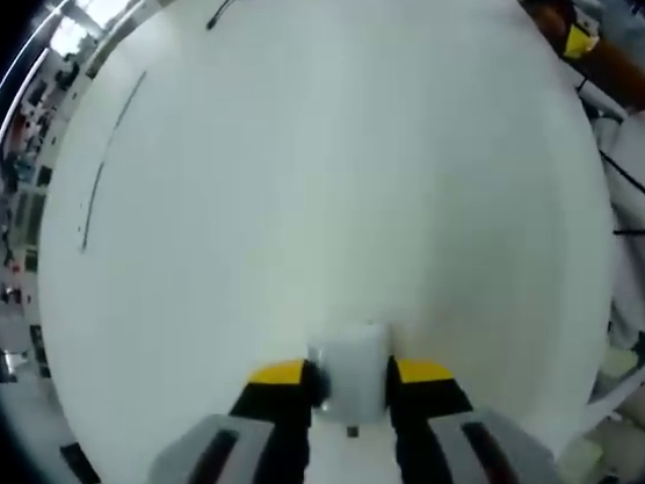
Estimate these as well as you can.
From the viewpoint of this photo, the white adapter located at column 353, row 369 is 3 in away.
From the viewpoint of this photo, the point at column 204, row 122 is 7 in away.
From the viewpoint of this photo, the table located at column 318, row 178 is 6 in away.
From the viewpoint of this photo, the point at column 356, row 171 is 6 in away.
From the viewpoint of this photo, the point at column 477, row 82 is 5 in away.
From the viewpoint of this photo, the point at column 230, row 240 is 6 in away.
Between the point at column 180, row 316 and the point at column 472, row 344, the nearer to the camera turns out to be the point at column 472, row 344.
